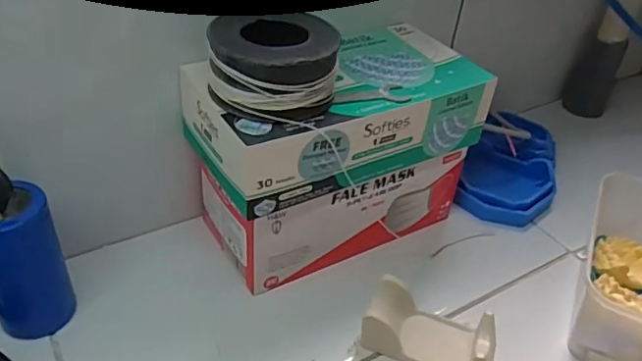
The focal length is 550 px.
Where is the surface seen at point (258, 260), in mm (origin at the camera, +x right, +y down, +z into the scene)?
(-45, 58, 402)

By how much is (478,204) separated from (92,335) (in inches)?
13.66

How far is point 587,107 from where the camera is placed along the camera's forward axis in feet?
2.17

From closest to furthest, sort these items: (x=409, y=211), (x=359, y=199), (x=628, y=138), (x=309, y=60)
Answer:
(x=309, y=60)
(x=359, y=199)
(x=409, y=211)
(x=628, y=138)

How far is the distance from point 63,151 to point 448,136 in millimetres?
310

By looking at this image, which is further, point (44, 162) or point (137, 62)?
point (137, 62)

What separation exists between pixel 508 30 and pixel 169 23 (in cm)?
39.3

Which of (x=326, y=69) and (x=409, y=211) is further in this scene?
(x=409, y=211)

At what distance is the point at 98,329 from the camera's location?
1.460 ft

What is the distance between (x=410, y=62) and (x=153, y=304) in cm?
29.7

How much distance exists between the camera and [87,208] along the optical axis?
0.46 metres

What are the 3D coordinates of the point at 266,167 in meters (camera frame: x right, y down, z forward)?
(-0.034, -0.008, 0.340)

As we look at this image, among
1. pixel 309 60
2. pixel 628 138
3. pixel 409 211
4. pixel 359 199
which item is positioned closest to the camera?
pixel 309 60

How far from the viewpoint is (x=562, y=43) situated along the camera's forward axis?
641mm

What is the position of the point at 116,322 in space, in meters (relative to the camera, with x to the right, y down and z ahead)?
(-0.169, 0.117, 0.455)

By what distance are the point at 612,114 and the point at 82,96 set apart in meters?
0.75

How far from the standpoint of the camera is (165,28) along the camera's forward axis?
0.51m

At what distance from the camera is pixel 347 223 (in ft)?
1.39

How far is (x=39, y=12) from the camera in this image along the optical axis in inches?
17.21

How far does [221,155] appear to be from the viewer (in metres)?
0.36

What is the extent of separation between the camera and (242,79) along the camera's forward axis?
329 millimetres

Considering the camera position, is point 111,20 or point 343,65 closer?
point 343,65

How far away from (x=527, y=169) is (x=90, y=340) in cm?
41.9
